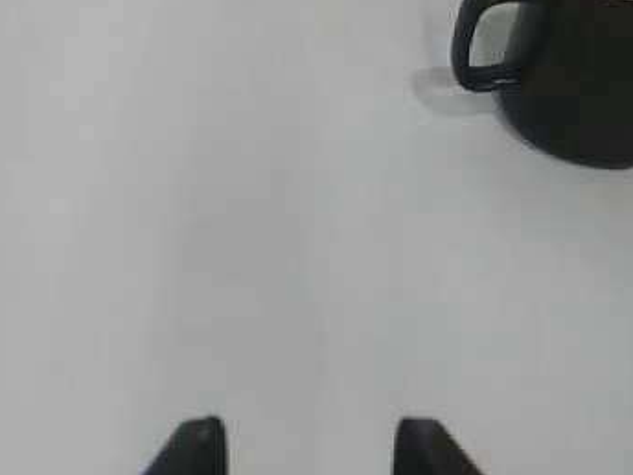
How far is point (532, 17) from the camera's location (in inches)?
15.23

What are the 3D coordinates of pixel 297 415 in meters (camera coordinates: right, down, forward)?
(-0.007, 0.062, 0.317)

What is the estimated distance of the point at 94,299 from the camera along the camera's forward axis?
1.150 feet

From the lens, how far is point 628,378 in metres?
0.331

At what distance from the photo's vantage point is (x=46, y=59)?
1.479ft

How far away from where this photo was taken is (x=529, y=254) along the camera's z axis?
0.370 meters

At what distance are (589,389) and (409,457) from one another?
23.9 cm

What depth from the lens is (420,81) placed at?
445 millimetres

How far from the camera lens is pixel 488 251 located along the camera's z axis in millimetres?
371

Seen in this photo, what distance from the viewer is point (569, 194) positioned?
0.394 m

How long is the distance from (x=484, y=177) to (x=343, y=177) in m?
0.062

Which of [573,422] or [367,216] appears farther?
[367,216]

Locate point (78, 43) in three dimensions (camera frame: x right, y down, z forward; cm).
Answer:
(-12.2, -9.9, 46.1)

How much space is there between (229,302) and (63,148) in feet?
0.391

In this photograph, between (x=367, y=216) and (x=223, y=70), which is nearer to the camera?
(x=367, y=216)

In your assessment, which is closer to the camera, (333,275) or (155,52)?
(333,275)

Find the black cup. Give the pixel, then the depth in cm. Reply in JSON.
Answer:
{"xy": [622, 24], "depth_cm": 36.0}

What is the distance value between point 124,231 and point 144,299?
38 millimetres
